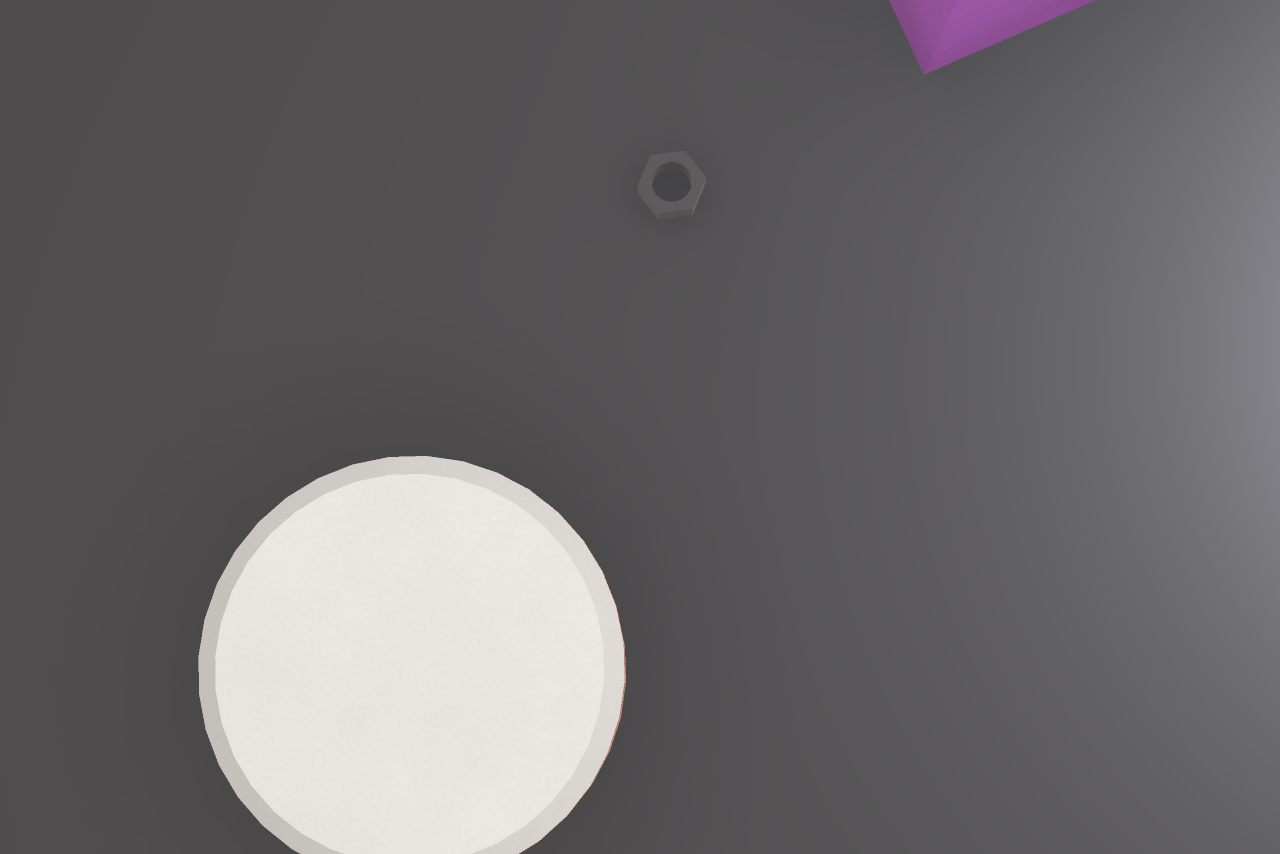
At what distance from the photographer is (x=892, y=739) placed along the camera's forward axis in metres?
0.516

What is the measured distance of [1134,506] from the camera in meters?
0.522

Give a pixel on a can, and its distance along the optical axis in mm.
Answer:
(412, 663), 483 mm

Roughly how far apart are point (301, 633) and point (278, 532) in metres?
0.021

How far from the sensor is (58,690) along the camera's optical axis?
518mm

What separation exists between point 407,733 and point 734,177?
0.141m

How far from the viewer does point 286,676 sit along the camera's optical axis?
48.3cm

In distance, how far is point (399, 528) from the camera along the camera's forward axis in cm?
48.7

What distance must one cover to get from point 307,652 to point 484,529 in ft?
0.139

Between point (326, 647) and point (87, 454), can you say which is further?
point (87, 454)

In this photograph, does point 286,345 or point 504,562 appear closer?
point 504,562

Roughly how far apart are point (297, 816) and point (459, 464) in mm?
76

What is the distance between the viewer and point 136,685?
0.518 meters

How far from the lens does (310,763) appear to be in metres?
0.481

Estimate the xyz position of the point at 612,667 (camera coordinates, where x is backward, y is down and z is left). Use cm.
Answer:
(-48.5, 4.8, 0.5)

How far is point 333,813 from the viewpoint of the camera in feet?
1.575

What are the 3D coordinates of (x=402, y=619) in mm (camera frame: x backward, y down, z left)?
(-485, 38, 47)

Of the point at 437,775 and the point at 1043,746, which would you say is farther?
the point at 1043,746
